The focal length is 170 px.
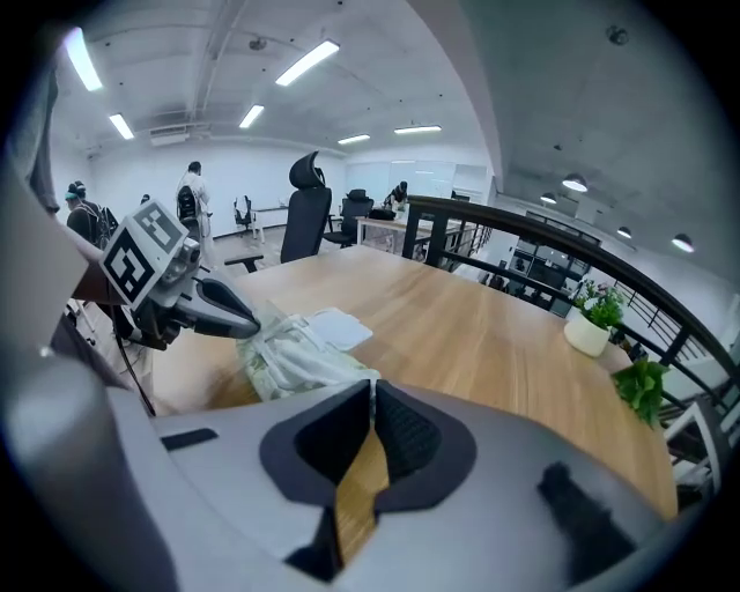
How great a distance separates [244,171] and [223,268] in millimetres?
3325

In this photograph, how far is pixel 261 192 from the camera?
405.7 cm

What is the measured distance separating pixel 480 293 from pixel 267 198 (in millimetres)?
5830

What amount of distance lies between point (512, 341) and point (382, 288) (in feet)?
1.112

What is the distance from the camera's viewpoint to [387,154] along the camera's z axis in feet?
15.037

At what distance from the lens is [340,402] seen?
0.252 ft

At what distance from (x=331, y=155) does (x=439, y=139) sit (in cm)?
348.3

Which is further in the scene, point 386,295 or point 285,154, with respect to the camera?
point 285,154

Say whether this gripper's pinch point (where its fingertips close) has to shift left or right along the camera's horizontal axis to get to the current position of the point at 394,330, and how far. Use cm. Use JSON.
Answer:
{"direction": "right", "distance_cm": 4.4}

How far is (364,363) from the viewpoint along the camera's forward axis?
0.828ft

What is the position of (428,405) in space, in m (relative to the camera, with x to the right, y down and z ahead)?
(0.025, 0.051, 0.072)

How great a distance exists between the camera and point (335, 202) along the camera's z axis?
18.569 ft

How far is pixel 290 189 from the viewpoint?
4.562 meters

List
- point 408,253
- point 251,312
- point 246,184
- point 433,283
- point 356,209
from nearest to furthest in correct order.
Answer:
1. point 251,312
2. point 433,283
3. point 408,253
4. point 356,209
5. point 246,184

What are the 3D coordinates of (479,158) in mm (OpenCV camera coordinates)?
(2730, -3585, 3490)

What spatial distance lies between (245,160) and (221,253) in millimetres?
2802

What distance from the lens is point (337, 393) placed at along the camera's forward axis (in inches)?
3.45

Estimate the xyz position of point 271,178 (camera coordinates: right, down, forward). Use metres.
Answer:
(-3.013, -3.378, 4.059)

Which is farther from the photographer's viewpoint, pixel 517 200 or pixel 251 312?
pixel 517 200

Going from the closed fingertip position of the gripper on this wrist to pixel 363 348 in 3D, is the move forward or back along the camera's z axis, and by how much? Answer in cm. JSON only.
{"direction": "forward", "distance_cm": 17.3}

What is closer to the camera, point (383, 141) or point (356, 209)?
point (356, 209)

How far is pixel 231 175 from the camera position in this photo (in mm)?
3264

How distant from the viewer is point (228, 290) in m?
0.190

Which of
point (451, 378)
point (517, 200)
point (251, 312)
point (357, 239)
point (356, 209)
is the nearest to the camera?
point (251, 312)

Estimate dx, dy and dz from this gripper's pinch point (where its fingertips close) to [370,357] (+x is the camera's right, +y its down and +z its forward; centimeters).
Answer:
(0.0, 4.5, 15.7)

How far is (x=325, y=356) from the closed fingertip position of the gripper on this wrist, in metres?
0.082

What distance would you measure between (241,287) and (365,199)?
2556 millimetres
